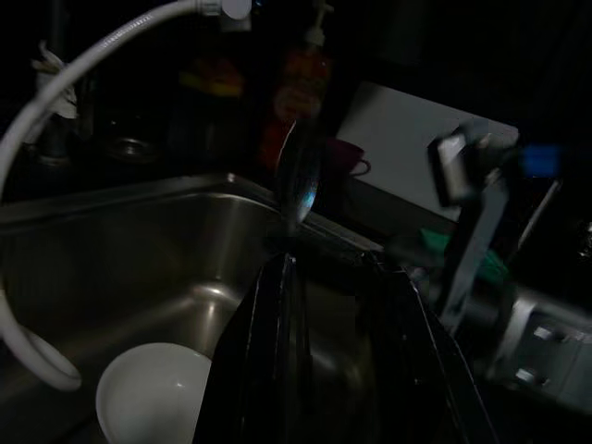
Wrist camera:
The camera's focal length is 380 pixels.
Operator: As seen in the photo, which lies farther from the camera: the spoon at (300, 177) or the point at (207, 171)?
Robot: point at (207, 171)
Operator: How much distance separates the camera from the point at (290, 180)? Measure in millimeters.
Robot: 195
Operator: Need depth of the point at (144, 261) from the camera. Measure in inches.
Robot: 19.9
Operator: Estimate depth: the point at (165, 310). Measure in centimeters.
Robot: 55.0
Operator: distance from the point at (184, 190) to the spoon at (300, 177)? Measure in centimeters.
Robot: 38.2
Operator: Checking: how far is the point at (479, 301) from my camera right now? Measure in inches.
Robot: 7.3
